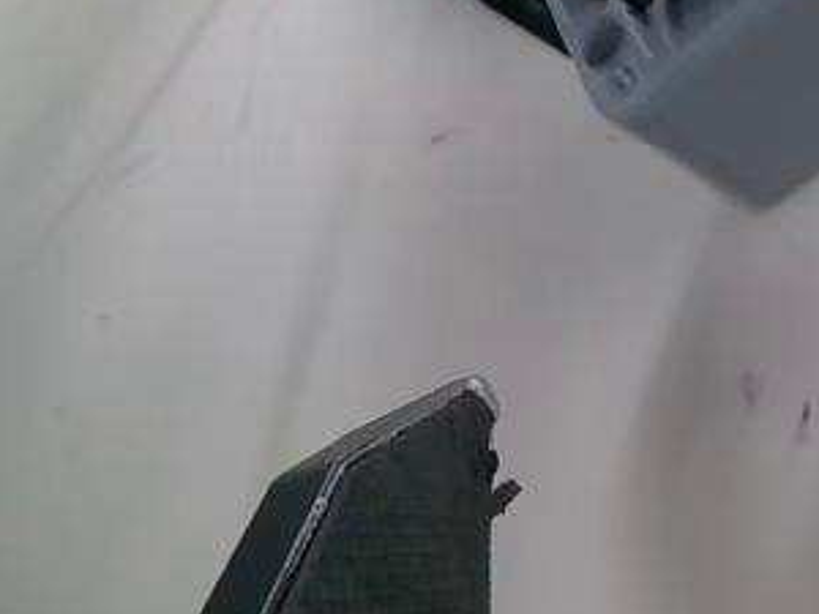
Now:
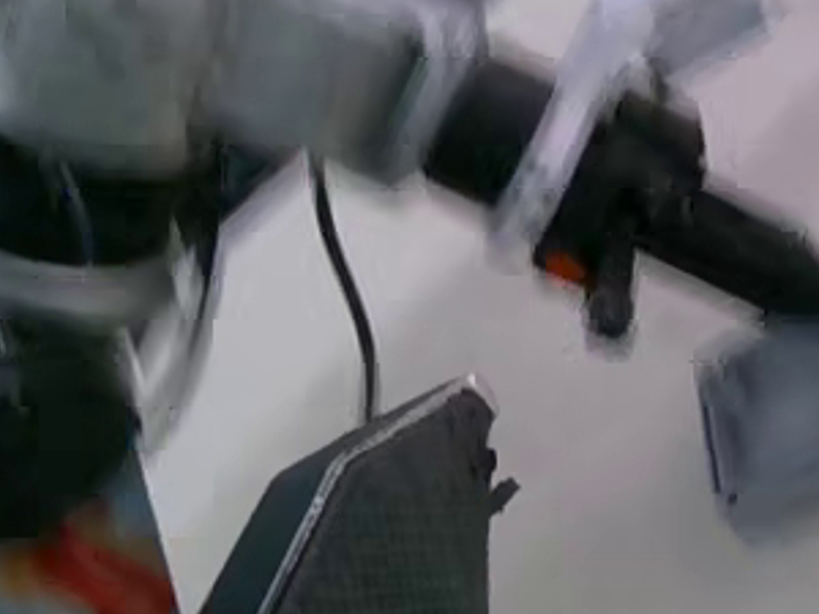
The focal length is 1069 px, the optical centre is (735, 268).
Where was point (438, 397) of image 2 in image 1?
on the gripper
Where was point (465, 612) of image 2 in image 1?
on the gripper
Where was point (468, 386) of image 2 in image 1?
on the gripper
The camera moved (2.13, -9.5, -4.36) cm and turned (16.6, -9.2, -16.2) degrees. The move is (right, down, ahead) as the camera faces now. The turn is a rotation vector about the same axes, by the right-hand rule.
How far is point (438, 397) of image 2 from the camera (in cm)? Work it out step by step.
Match in image 1: it moves with the camera, so can't triangulate
Depth ≈ 10.0 cm
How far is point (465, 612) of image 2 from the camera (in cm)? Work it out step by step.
Match in image 1: it moves with the camera, so can't triangulate
Depth ≈ 9.2 cm
